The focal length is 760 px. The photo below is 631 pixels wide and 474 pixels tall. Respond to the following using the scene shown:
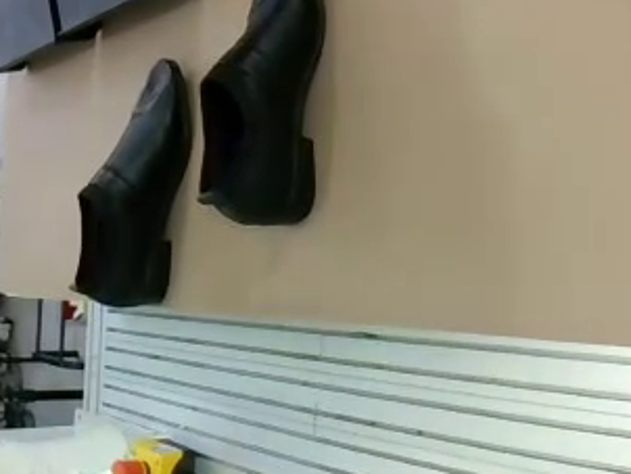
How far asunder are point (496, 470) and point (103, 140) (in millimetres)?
617

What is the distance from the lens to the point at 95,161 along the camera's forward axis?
94.9cm

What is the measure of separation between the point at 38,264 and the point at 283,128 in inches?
22.36

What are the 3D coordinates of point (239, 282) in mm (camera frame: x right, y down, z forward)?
(-74, 45, 738)

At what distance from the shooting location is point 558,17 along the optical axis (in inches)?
20.39

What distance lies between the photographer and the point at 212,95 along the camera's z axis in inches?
25.38

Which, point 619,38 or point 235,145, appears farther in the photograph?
point 235,145

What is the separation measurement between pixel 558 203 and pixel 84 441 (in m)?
0.801

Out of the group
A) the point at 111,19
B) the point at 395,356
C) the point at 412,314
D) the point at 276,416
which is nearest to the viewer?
the point at 412,314

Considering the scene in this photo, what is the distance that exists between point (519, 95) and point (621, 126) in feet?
0.280

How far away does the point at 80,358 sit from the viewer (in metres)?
2.631

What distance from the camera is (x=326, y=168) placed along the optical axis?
0.667 metres

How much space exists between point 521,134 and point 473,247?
0.090m

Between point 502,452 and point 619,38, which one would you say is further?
point 502,452

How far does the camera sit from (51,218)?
1.030 metres

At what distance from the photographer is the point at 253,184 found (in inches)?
24.47

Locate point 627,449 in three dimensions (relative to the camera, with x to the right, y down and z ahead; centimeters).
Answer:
(26.7, 17.0, 58.5)

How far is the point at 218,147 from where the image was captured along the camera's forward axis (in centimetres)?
65.5

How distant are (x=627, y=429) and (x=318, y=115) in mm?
381

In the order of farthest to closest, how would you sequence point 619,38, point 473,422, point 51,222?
point 51,222
point 473,422
point 619,38

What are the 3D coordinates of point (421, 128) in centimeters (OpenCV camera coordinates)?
(8.5, -8.6, 60.0)

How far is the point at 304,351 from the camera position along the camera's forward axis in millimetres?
857

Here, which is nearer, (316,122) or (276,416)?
(316,122)
